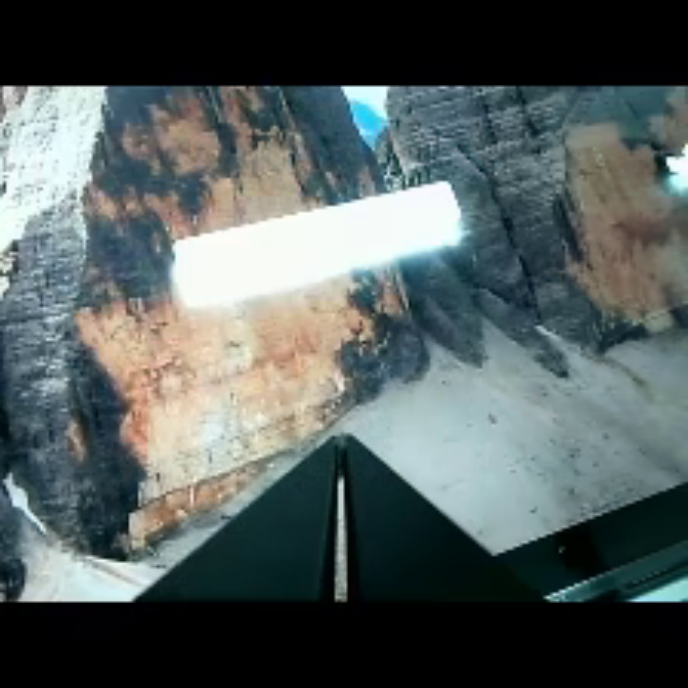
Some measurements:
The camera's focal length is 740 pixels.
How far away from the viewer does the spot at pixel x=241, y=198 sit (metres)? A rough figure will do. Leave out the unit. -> 0.55
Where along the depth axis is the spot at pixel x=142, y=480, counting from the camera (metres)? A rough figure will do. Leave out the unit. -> 0.49
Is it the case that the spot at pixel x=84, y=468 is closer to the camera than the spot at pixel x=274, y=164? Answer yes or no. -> Yes
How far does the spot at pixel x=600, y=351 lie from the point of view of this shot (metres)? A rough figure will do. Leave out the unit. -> 0.58
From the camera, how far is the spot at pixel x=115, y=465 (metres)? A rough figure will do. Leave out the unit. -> 0.49
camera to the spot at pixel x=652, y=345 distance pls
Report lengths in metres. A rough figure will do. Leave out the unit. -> 0.58
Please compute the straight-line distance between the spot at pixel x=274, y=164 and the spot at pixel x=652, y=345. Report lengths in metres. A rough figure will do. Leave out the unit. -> 0.33
